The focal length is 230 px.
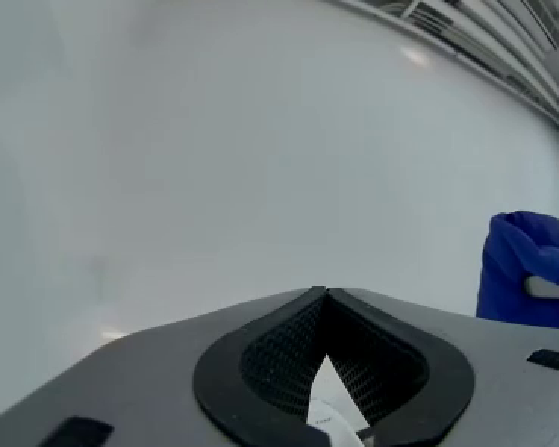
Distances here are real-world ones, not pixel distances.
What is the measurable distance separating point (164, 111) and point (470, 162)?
5.979 feet

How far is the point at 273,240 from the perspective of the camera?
898 mm

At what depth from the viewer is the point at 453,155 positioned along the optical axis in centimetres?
116.3

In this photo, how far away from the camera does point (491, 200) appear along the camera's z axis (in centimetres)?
125.9

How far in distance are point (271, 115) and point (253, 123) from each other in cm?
8.7

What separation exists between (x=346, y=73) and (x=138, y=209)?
3.704ft

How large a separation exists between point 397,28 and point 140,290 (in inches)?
80.73

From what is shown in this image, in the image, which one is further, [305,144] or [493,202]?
[493,202]

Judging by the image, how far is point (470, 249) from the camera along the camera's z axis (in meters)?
1.186

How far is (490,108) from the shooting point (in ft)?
4.312

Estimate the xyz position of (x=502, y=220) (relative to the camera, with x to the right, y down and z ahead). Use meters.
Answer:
(0.223, 0.007, 0.169)

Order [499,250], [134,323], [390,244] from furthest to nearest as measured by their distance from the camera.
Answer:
[390,244]
[134,323]
[499,250]

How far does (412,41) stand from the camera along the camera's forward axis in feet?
3.654

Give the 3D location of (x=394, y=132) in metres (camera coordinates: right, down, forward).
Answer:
(0.609, -0.475, 1.048)

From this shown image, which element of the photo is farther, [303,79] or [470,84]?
[470,84]

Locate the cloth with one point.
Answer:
(526,267)

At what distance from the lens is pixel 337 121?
96.6 cm

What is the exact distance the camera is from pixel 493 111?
52.06 inches
